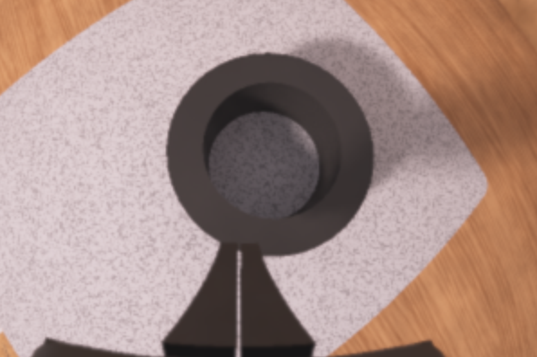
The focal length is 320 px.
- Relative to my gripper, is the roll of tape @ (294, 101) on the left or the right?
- The roll of tape @ (294, 101)? right.
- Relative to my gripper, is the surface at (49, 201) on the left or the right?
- The surface at (49, 201)? left.
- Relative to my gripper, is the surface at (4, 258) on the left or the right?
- The surface at (4, 258)? left.
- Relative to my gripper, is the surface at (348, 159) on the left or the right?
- The surface at (348, 159)? right.
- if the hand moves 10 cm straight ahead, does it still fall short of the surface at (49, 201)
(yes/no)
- No.
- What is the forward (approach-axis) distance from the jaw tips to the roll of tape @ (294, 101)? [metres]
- I'd say 0.094 m.
